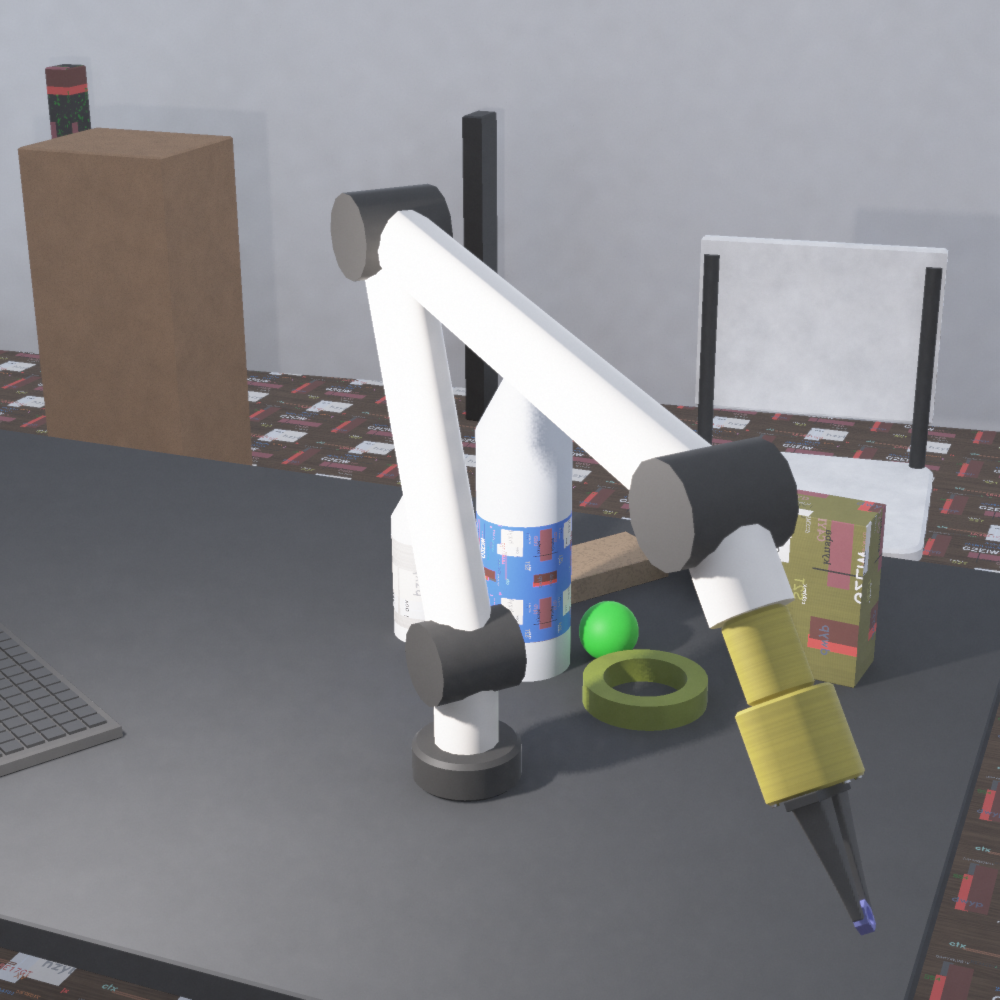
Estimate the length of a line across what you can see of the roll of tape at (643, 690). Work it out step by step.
Physical size ≈ 11.0 cm
Edge pixels: (583, 690), (707, 690)
Size in pixels = 707 − 583 = 124 px
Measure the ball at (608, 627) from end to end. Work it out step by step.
Physical size ≈ 5.5 cm
Edge pixels: (579, 634), (636, 621)
Size in pixels = √((636 − 579)² + (634 − 621)²) = 58 px
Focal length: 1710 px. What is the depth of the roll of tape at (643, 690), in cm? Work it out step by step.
Depth = focal length × physical size ÷ size in pixels = 1710 × 11.0 ÷ 124 = 151.7 cm
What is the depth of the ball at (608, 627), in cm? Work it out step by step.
Depth = focal length × physical size ÷ size in pixels = 1710 × 5.5 ÷ 58 = 162.2 cm
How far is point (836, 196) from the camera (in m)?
4.533
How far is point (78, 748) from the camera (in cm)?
147.2
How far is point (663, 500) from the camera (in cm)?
100.7
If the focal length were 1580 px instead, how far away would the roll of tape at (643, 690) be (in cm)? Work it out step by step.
Depth = focal length × physical size ÷ size in pixels = 1580 × 11.0 ÷ 124 = 140.2 cm
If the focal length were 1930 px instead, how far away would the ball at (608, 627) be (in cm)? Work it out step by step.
Depth = focal length × physical size ÷ size in pixels = 1930 × 5.5 ÷ 58 = 183.0 cm
